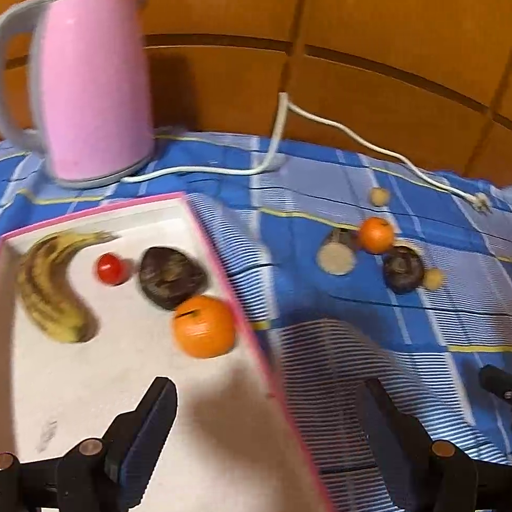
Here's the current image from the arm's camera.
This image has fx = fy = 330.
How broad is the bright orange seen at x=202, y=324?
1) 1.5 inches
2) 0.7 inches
1
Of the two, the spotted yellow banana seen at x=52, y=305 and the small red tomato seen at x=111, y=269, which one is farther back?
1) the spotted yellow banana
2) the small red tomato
2
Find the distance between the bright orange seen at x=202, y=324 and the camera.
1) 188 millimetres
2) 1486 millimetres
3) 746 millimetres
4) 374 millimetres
1
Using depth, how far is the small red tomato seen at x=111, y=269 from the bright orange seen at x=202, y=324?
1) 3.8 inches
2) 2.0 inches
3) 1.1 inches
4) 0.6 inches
1
